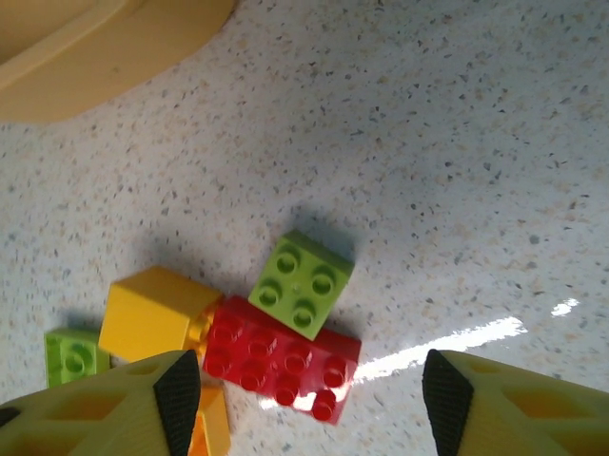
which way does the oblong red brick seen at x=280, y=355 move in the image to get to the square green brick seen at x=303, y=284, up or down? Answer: up
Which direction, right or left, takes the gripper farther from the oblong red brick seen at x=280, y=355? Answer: right
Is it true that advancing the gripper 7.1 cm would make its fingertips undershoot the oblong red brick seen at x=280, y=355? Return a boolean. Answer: false
